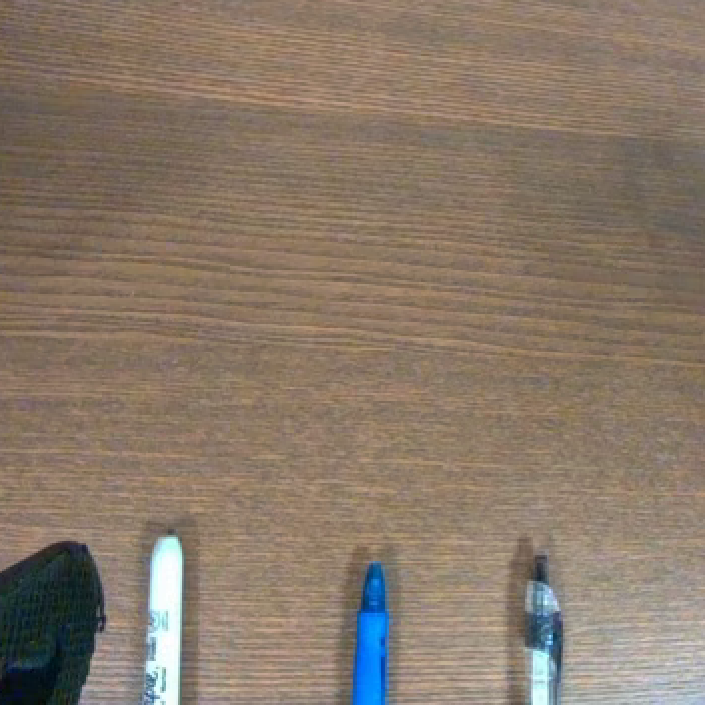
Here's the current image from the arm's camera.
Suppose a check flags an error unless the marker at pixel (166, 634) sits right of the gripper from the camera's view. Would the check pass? No.
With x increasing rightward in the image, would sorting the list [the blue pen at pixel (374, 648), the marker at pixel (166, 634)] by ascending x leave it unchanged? No.
